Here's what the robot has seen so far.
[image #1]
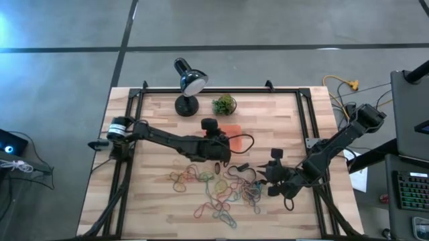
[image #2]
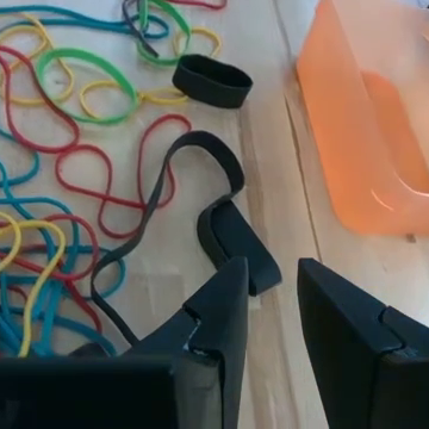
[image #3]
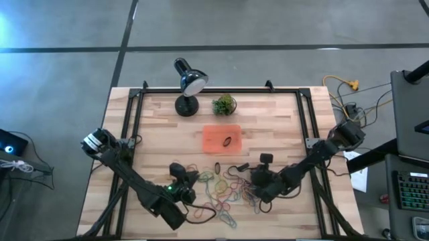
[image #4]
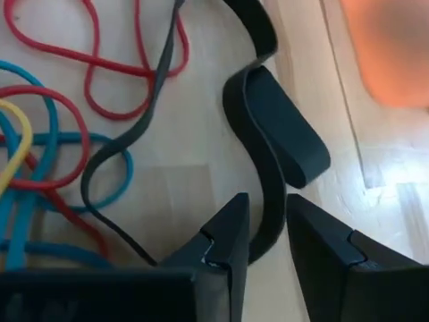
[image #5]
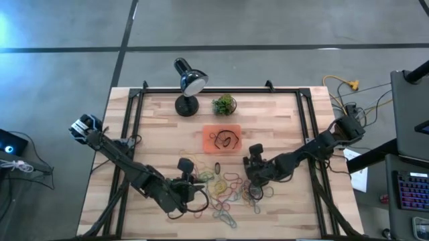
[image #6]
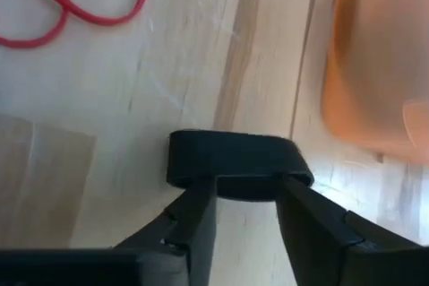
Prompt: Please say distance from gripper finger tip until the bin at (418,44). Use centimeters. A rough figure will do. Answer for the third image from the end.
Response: The fingertips are 11 cm from the bin at (418,44).

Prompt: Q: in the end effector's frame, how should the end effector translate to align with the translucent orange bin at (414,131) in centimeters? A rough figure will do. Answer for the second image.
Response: Adjust 14 cm to the right and 0 cm up.

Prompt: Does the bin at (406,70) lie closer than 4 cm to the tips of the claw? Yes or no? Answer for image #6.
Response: no

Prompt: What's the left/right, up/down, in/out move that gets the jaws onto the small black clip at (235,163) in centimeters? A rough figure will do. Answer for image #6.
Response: 1 cm to the left, 1 cm up and 0 cm forward to get there.

